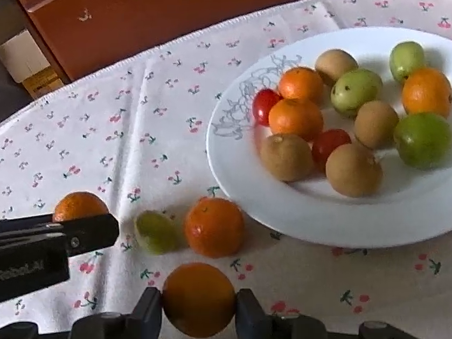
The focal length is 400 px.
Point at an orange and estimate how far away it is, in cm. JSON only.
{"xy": [196, 292], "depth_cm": 12.9}
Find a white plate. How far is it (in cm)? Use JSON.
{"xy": [415, 207], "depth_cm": 17.8}
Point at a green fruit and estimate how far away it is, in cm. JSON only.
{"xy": [421, 136], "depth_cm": 18.1}
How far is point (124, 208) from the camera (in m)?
0.27
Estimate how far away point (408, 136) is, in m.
0.19
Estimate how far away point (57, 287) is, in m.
0.25
